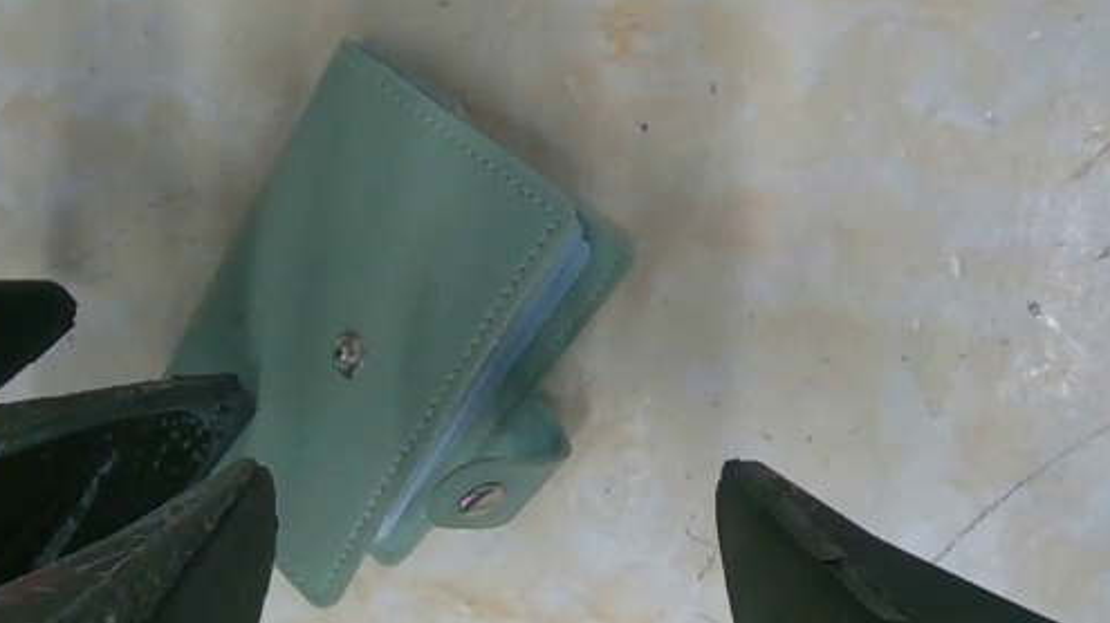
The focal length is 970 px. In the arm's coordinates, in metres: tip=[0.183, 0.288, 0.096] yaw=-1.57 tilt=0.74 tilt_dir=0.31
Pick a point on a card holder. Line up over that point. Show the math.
Card holder: pixel (415, 279)
Spot straight below the gripper: (600, 371)
Gap right in the picture ≈ -0.031 m
Gap up in the picture ≈ 0.025 m
Picture right, in the arm's axes = (cos(yaw), sin(yaw)) = (cos(-1.57), sin(-1.57)) = (0.001, -1.000)
Picture up, in the arm's axes = (-sin(yaw), cos(yaw)) = (1.000, 0.001)
Move = gap right × picture right + gap up × picture up = -0.031 × (0.001, -1.000) + 0.025 × (1.000, 0.001) = (0.025, 0.031) m
Target = tip + move = (0.183, 0.288) + (0.025, 0.031) = (0.208, 0.319) m
Length of the move = √(0.025² + 0.031²) = 0.040 m
Lined up before moving (within 0.02 m)? 0.040 ≥ 0.02, so no
